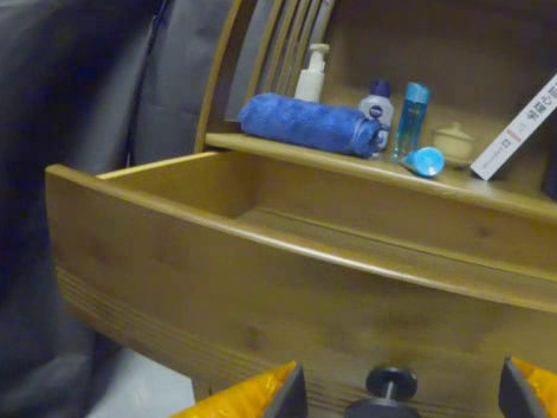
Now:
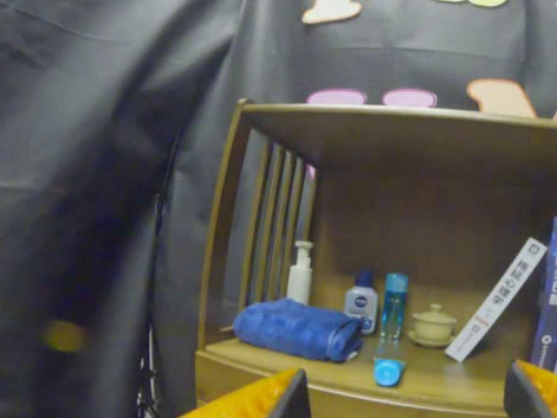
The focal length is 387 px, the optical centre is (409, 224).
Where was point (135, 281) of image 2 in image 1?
[118, 105]
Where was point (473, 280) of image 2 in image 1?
[495, 108]
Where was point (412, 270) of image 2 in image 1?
[433, 86]
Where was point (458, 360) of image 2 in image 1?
[483, 178]
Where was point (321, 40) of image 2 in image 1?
out of view
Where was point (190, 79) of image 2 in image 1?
out of view
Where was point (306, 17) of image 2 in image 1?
out of view
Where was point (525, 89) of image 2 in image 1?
out of view
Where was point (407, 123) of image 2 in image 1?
out of view
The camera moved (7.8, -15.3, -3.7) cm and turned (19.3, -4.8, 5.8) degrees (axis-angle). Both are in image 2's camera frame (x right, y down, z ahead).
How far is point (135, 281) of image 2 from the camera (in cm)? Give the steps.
Same point in image 1: (118, 105)
Lens distortion: too large to triangulate
Depth ≈ 72.6 cm
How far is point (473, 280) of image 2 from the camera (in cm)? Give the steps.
Same point in image 1: (495, 108)
Lens distortion: too large to triangulate
Depth ≈ 77.3 cm
